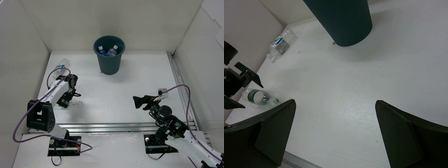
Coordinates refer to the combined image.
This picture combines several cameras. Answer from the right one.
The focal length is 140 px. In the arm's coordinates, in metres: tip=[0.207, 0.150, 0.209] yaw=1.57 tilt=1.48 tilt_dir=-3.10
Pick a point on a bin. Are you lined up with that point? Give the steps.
Bin: at (343, 21)
Spot straight below the gripper: (377, 142)
Error right in the picture ≈ -0.024 m
Error up in the picture ≈ 0.344 m
Picture right, in the arm's axes = (cos(yaw), sin(yaw)) = (cos(1.57), sin(1.57)) = (0.001, 1.000)
Picture up, in the arm's axes = (-sin(yaw), cos(yaw)) = (-1.000, 0.001)
Move = error right × picture right + error up × picture up = -0.024 × (0.001, 1.000) + 0.344 × (-1.000, 0.001) = (-0.344, -0.024) m
Target = tip + move = (0.207, 0.150) + (-0.344, -0.024) = (-0.137, 0.126) m
Length of the move = √((-0.344)² + (-0.024)²) = 0.345 m
Lined up (within 0.02 m)? 0.345 ≥ 0.02, so no
